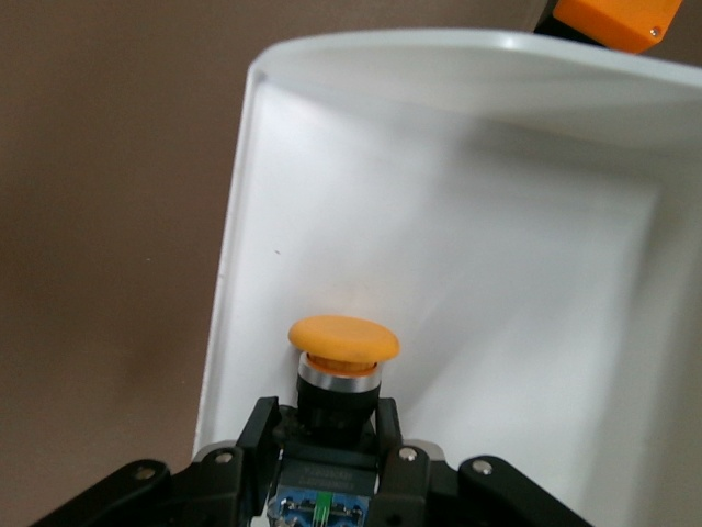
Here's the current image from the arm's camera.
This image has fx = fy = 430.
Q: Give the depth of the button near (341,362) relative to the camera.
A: 0.139 m
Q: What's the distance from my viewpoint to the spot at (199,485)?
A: 0.104 m
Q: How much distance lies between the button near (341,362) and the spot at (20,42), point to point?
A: 0.398 m
